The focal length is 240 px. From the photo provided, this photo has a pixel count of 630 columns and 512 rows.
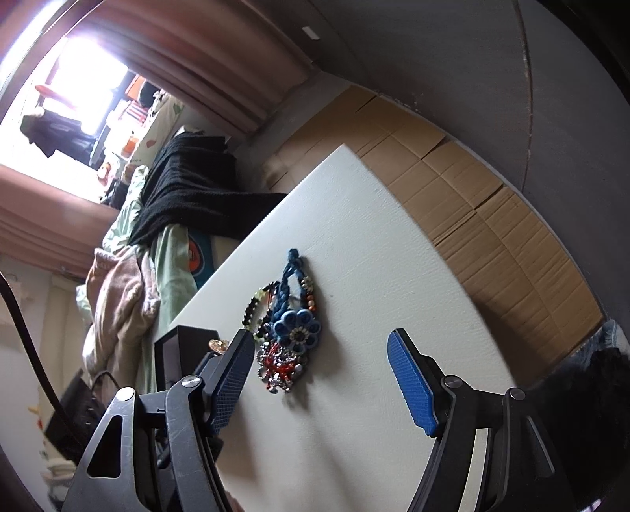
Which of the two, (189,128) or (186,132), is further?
(189,128)

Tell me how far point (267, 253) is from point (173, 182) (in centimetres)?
68.1

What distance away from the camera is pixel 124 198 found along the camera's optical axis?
1279 mm

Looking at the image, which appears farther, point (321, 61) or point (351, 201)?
point (321, 61)

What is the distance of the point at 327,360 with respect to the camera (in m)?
0.189

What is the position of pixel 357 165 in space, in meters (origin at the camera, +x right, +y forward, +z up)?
(0.038, 0.217, 0.102)

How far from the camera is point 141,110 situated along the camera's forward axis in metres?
1.331

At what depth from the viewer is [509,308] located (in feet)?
1.374

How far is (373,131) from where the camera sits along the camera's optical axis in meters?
0.787

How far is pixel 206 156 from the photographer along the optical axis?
0.909m

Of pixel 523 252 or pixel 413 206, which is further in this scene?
pixel 413 206

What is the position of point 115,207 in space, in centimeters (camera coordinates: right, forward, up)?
(-152.7, 129.9, 47.5)

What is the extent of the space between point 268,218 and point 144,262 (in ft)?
1.658

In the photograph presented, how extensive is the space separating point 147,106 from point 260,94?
2.729 feet

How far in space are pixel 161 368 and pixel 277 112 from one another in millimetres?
1497

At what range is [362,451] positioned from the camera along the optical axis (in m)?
0.146

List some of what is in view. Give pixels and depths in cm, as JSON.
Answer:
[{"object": "blue flower", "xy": [297, 327], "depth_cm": 18.8}]

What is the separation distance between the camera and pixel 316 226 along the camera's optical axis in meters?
0.231
